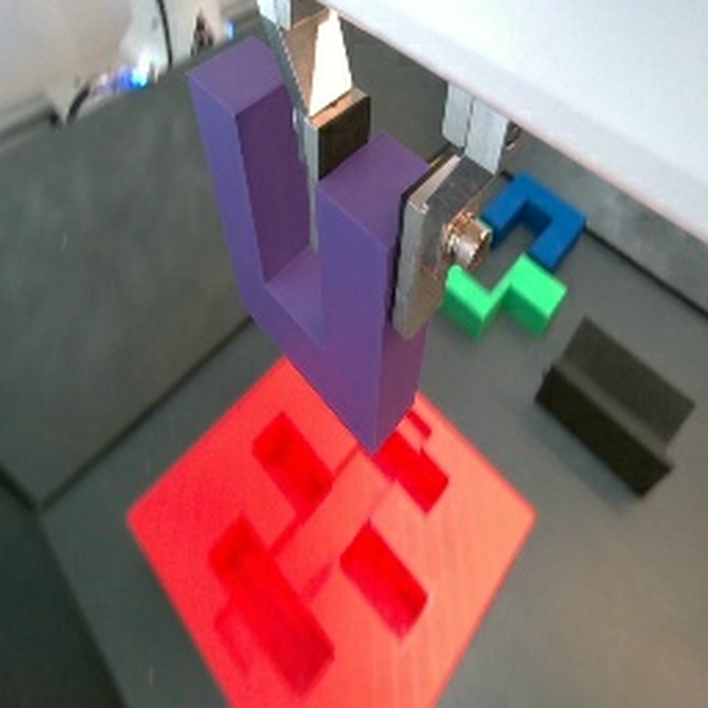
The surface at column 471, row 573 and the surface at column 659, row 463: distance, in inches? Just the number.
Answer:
7.9
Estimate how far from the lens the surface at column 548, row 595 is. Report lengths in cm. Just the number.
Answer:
36.9
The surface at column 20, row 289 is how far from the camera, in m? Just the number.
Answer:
0.370
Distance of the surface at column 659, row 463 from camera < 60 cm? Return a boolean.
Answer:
true
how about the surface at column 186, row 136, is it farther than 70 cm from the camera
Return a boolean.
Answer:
false
